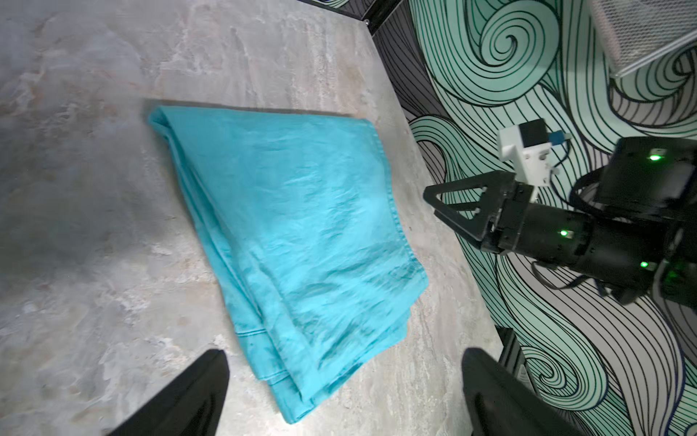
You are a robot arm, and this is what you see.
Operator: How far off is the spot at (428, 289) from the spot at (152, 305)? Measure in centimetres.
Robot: About 36.5 centimetres, straight-line.
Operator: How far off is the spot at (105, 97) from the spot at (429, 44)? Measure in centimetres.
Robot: About 54.1 centimetres, straight-line.
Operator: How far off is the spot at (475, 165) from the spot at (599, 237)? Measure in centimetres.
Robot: About 32.0 centimetres, straight-line.
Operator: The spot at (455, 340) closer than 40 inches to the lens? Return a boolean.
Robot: true
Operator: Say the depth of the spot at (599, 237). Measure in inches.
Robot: 8.8 inches or so.
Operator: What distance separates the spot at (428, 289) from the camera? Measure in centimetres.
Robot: 40.7 centimetres or so.
